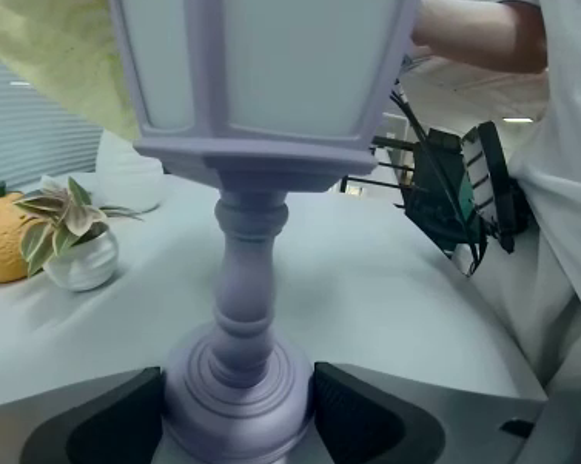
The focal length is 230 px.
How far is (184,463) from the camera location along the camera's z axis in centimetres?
6.0

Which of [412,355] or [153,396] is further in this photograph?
[412,355]

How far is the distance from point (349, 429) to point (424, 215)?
1.830 metres

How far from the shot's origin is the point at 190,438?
0.209 feet

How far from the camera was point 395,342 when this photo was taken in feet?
0.483

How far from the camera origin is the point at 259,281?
6.2cm

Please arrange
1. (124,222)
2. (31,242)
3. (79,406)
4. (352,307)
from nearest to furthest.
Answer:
(79,406) → (31,242) → (352,307) → (124,222)

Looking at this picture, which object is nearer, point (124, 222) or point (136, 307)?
point (136, 307)

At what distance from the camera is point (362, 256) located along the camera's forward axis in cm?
26.3

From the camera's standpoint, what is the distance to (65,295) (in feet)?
0.408

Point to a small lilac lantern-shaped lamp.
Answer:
(255, 25)

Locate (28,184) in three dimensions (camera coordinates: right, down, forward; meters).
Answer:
(-0.802, -0.177, 0.444)

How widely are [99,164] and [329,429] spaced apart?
0.372 m

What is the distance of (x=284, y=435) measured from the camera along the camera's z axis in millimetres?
71

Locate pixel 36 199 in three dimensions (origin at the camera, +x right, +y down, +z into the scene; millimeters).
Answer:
(-168, -27, 100)

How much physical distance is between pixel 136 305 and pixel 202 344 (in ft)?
0.259

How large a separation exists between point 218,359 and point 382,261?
0.735ft

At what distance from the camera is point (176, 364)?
9.1 centimetres
